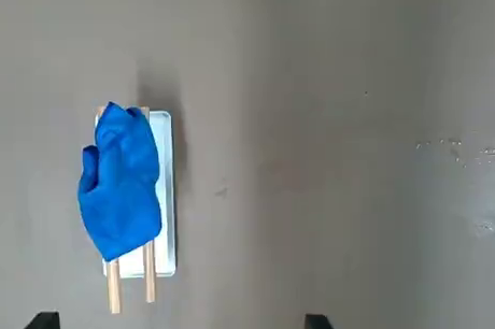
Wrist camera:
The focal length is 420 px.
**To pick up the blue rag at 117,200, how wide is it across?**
8.1 cm wide.

